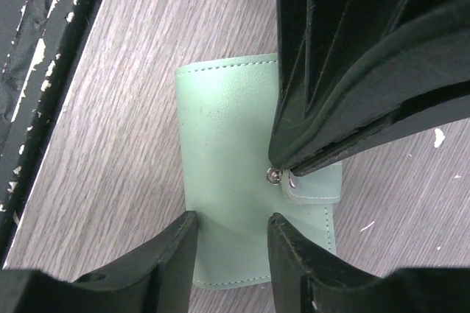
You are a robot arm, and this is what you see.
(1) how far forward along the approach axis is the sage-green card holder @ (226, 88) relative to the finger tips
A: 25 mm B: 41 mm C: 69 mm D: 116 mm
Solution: B: 41 mm
